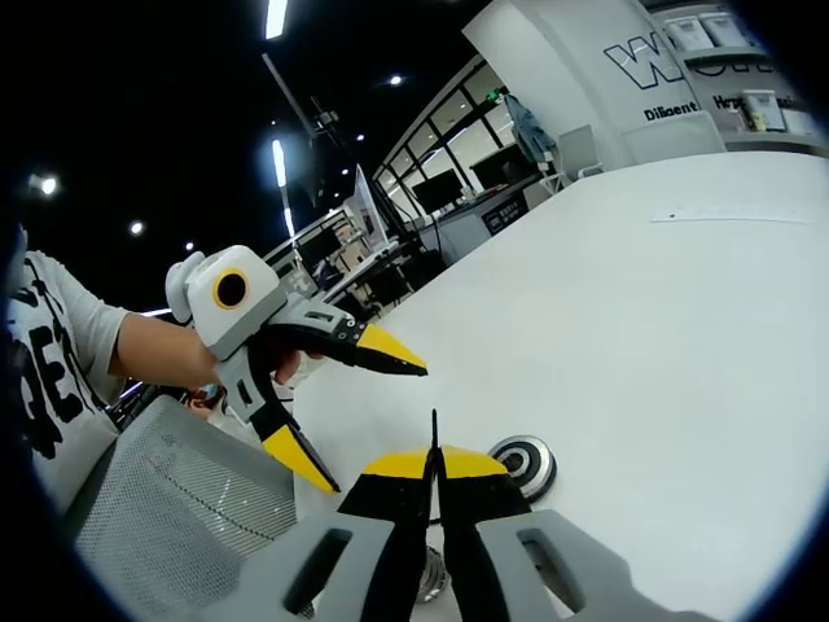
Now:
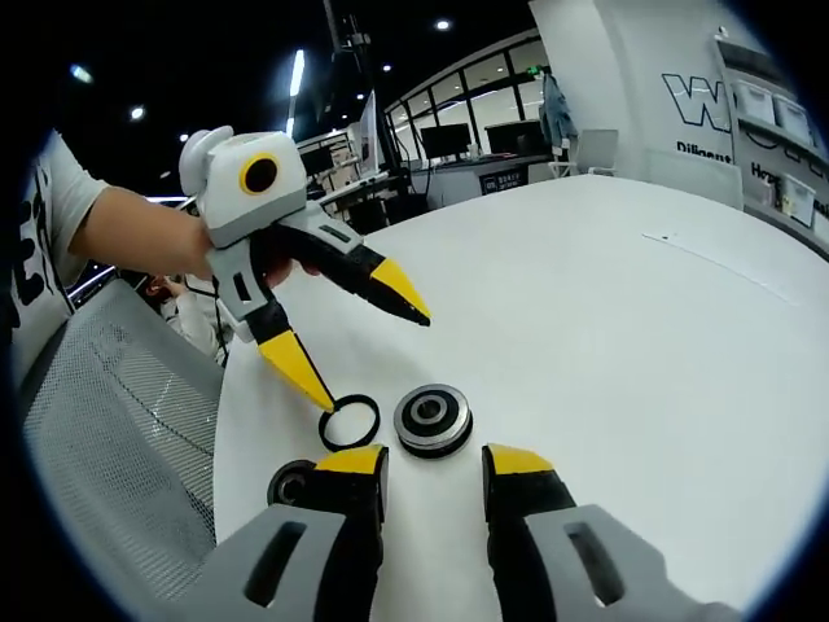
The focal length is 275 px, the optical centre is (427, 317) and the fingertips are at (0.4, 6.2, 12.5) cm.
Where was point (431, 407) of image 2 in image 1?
[515, 460]
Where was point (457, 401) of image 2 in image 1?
[538, 448]
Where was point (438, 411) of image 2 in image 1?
[521, 462]
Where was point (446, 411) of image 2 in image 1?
[529, 461]
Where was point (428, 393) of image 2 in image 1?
[509, 447]
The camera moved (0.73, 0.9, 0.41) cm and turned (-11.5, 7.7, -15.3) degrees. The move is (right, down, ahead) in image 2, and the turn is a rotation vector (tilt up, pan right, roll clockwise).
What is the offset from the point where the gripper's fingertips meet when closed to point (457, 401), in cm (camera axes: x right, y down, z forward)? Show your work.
Match in image 1: (538, 448)
Lens distortion: too large to triangulate
Depth ≈ 14.4 cm
Right of the camera ≈ 1.7 cm
Down from the camera ≈ 4.5 cm
From the fingertips = (right, down, depth) - fingertips = (1.7, 4.5, 14.4) - (0.4, 6.2, 12.5) = (1.3, -1.7, 1.9) cm
Is that point where the fingertips would close? no
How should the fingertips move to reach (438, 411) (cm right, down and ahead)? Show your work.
Match in image 1: (521, 462)
Lens distortion: too large to triangulate
Depth ≈ 14.1 cm
Right of the camera ≈ 0.6 cm
Down from the camera ≈ 5.0 cm
From the fingertips = (right, down, depth) - fingertips = (0.6, 5.0, 14.1) - (0.4, 6.2, 12.5) = (0.2, -1.2, 1.6) cm
Is that point where the fingertips would close? no
